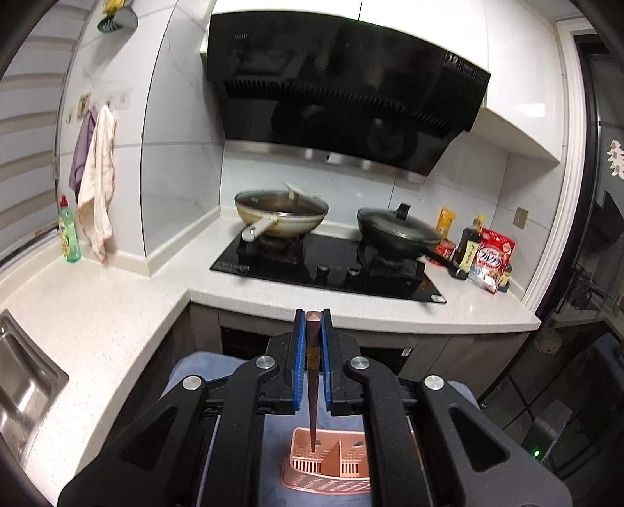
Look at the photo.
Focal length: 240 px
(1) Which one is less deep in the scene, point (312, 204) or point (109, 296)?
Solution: Point (109, 296) is closer.
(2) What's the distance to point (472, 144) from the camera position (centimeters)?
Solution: 92cm, roughly.
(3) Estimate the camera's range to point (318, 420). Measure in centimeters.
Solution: Point (318, 420) sits about 37cm away.
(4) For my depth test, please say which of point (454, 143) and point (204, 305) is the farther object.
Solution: My answer is point (454, 143).
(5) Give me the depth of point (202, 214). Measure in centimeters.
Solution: About 90cm.
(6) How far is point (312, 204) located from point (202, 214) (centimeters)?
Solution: About 46cm.
